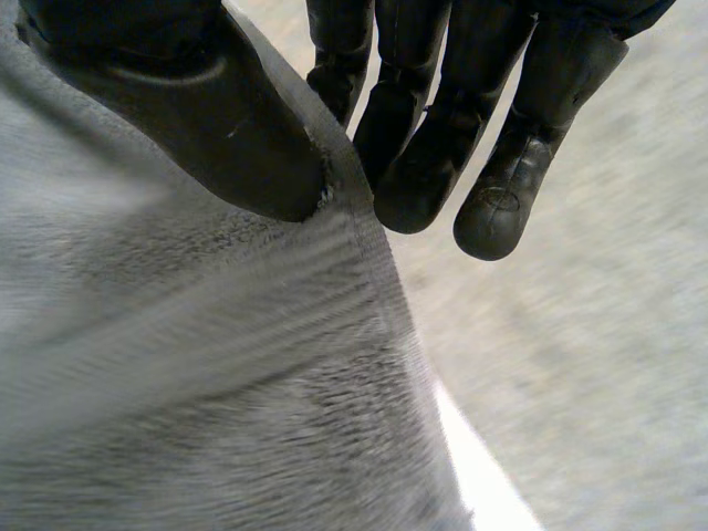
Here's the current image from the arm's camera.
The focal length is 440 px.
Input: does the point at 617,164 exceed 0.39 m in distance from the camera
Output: Yes
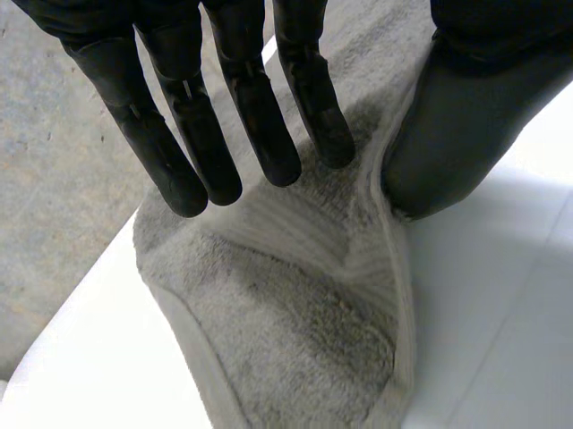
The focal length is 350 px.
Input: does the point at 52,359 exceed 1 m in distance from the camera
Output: No
